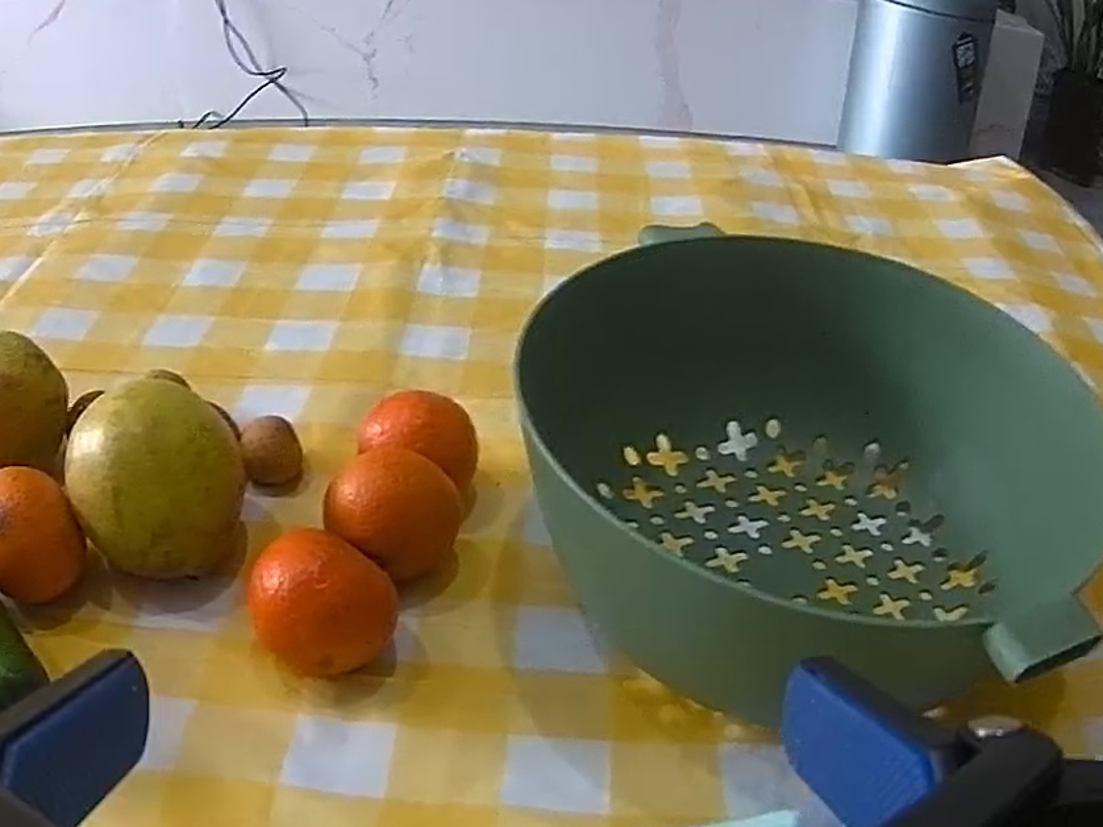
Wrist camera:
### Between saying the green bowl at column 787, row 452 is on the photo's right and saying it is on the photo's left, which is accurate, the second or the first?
the first

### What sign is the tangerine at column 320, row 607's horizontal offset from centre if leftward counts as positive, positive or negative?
positive

